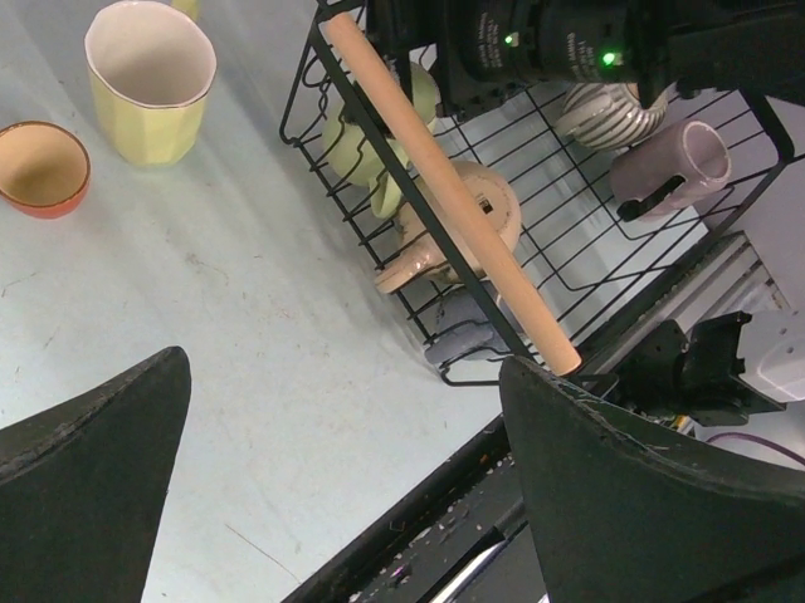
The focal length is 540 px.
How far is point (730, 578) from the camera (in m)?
0.061
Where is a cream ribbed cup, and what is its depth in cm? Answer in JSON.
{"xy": [610, 116], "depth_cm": 55.9}
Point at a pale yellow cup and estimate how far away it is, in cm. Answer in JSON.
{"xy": [150, 76], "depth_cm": 41.3}
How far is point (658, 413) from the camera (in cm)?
54.9
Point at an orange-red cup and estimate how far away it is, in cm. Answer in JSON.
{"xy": [39, 167], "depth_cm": 40.3}
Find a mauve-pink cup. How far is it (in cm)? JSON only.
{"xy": [681, 170], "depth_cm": 54.3}
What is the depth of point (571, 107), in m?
0.588
